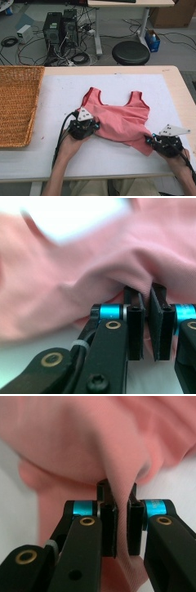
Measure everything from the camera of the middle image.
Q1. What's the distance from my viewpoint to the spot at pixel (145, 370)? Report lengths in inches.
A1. 4.8in

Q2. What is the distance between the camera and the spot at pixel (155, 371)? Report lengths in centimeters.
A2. 11.9cm

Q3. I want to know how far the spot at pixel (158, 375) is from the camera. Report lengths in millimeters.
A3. 119mm

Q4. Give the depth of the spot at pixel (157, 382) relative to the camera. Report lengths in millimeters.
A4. 117mm

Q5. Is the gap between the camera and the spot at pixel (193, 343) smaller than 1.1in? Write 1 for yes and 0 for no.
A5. 0

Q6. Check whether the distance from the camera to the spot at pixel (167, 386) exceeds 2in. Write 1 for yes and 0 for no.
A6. 1

